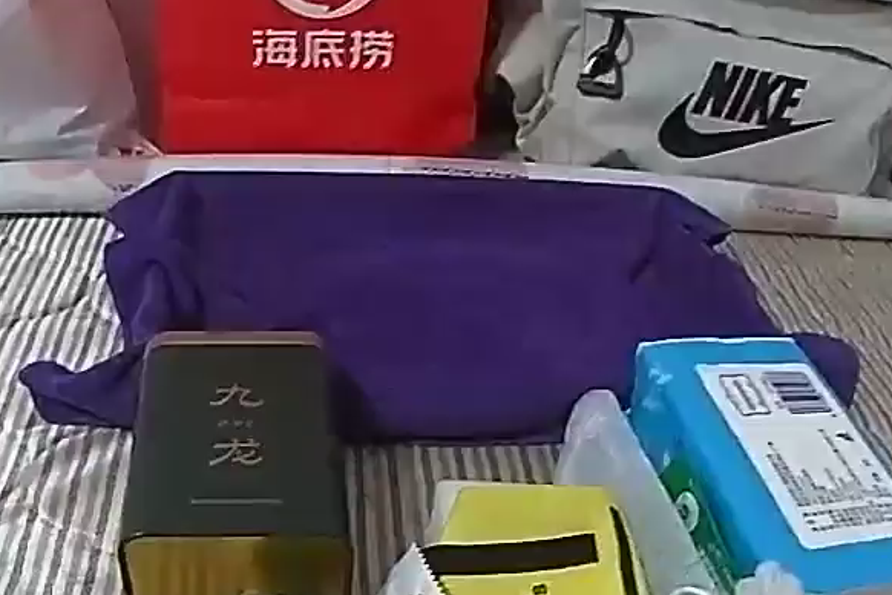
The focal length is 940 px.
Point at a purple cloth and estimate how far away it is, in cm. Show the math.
Position in the image: (432, 296)
Edge pixels: (107, 293), (772, 315)
Apparent size = sqrt((772 - 107)**2 + (315 - 293)**2) = 665 px
Physical size ~ 36.4 cm
Distance = focal length * physical size / apparent size = 940 * 36.4 / 665 = 51.5 cm
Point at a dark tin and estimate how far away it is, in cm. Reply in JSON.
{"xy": [233, 480], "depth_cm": 32.5}
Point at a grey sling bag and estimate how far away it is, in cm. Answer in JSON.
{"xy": [708, 82], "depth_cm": 62.9}
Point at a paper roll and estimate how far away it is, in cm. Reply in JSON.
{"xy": [846, 212], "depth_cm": 65.1}
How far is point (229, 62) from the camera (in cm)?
62.5
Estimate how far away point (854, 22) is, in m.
0.64
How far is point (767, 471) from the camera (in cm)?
35.3
